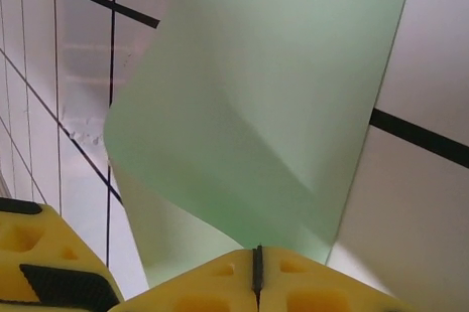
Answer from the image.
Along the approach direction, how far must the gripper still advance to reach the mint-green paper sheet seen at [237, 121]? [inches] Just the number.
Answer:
1.8
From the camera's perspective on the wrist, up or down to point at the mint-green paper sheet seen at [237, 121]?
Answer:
up
